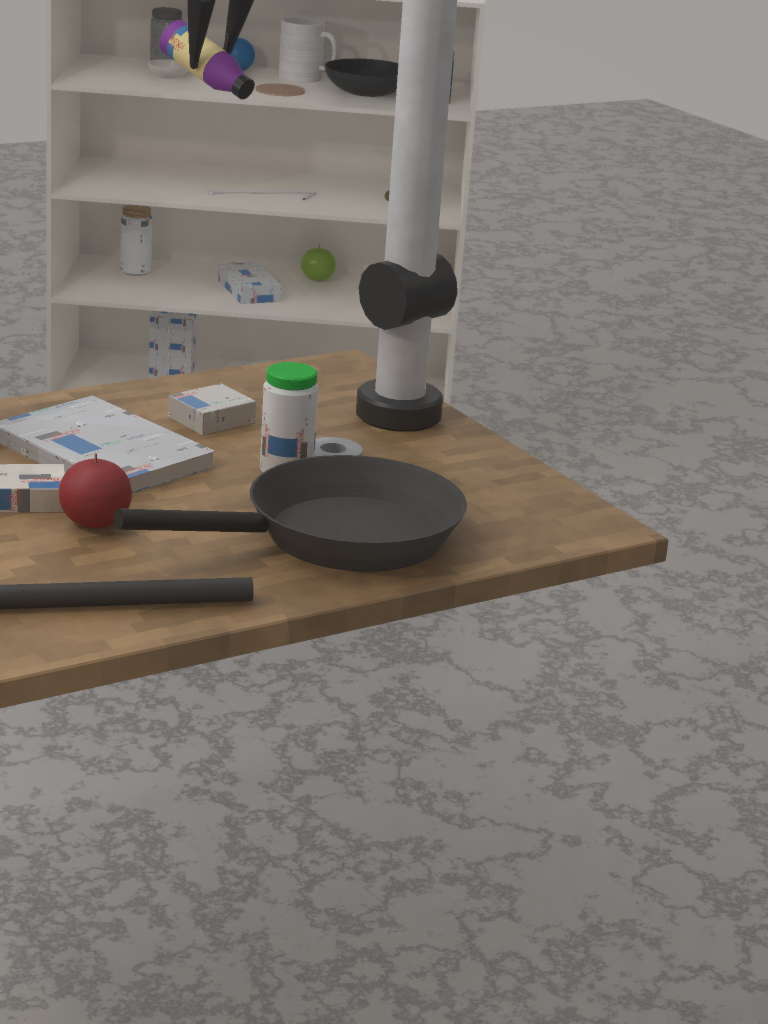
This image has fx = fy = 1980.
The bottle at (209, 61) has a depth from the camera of 2.6 metres.
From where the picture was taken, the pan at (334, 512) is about 2.2 metres away.
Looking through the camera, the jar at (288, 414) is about 2.3 metres away.
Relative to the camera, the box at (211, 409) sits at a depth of 2.4 metres.
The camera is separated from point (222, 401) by 2.5 metres.
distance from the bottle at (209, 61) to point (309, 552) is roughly 0.8 metres
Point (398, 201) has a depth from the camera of 2.4 metres.
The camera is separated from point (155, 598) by 2.0 metres.
